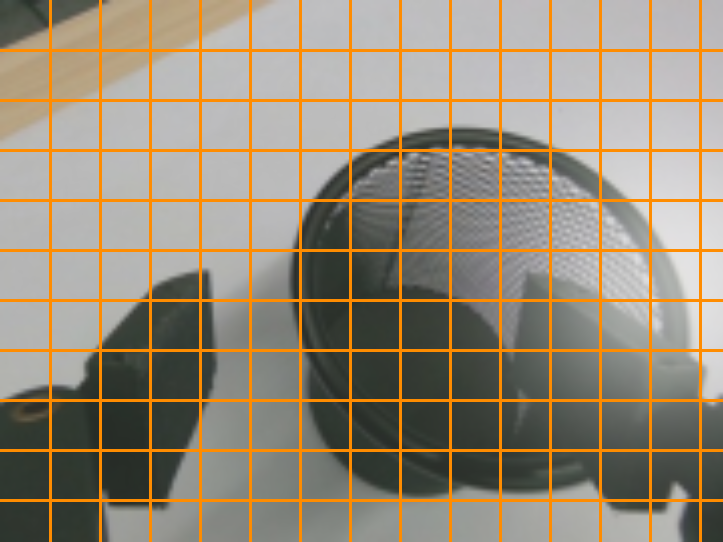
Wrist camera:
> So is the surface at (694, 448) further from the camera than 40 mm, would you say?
Yes
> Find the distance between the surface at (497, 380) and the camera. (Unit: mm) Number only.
198
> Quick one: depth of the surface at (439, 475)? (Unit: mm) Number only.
96
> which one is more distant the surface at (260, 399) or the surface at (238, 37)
surface at (238, 37)
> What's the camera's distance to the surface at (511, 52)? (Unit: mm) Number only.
305
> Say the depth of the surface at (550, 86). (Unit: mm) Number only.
294
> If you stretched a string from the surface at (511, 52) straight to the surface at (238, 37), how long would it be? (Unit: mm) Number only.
167
